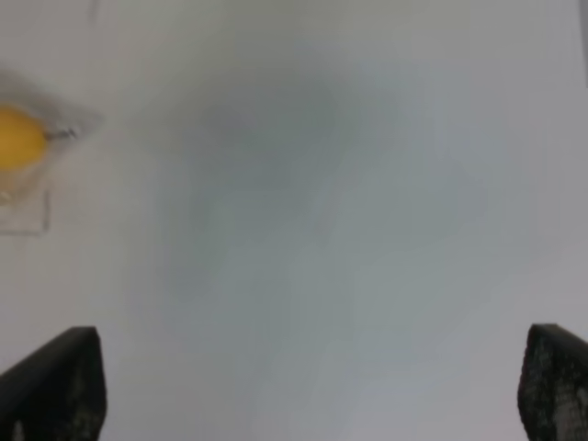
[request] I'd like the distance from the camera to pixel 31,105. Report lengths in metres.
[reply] 0.432
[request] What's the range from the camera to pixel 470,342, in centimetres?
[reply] 38.7
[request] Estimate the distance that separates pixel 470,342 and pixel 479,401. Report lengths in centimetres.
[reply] 3.9
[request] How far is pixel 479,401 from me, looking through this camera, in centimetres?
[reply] 37.2
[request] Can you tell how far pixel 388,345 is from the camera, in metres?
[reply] 0.381
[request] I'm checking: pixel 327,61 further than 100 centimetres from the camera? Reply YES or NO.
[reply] NO
